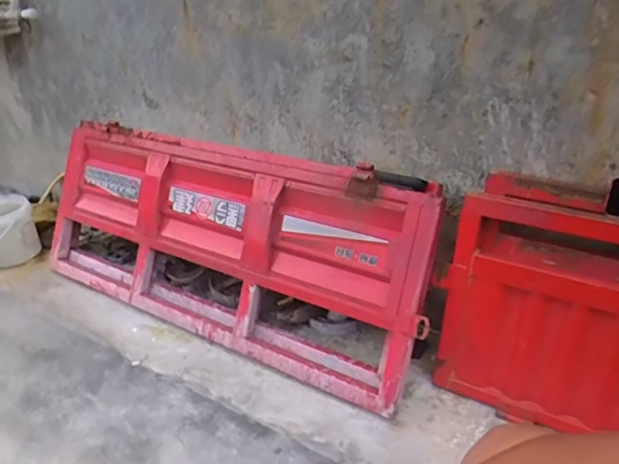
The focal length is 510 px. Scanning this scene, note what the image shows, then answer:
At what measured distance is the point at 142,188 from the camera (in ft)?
5.00

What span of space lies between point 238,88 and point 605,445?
48.23 inches

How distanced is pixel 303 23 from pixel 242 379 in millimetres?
859

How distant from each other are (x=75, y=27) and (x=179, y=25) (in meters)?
0.44

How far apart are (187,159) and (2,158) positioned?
122.7 cm

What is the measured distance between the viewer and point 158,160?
1.50 m

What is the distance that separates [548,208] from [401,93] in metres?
0.40

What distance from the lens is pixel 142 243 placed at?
1.50m

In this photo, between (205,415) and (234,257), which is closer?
(205,415)

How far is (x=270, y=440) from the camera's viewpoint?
42.56 inches

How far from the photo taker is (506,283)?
1.03m

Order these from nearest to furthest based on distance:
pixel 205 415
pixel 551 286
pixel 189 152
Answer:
pixel 551 286 < pixel 205 415 < pixel 189 152

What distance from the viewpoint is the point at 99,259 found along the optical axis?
171.5 cm

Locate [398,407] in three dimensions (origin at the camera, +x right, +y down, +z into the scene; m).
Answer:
(0.193, 0.380, 1.095)

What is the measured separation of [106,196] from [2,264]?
513 mm

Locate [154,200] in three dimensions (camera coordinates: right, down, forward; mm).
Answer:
(-454, -92, 1484)

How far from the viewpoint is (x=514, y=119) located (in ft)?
3.42

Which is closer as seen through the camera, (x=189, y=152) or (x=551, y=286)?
(x=551, y=286)

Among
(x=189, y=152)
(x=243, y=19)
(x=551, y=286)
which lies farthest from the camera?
(x=189, y=152)

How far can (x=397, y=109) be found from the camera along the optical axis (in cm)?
117.0

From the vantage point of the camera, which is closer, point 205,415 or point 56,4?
point 205,415

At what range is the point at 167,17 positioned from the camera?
1.39 metres

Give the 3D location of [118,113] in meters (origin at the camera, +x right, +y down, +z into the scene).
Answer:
(-0.641, -0.398, 1.695)
